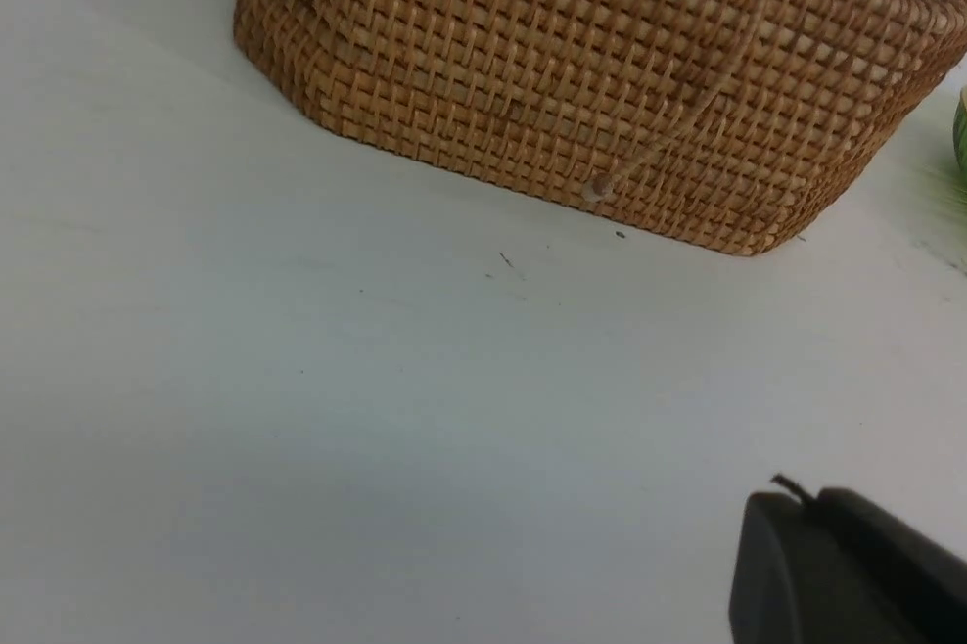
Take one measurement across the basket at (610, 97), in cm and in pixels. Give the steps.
Physical size ~ 22.2 cm
Opposite edges: (300, 112), (910, 112)
Size in pixels = 910 - 300 = 610 px
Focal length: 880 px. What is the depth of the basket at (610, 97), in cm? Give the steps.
Depth = focal length * physical size / size in pixels = 880 * 22.2 / 610 = 32.0 cm
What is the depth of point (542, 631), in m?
0.225
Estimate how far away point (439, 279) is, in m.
0.302
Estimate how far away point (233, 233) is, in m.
0.277
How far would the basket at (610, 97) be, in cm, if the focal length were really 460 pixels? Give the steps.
Depth = focal length * physical size / size in pixels = 460 * 22.2 / 610 = 16.7 cm
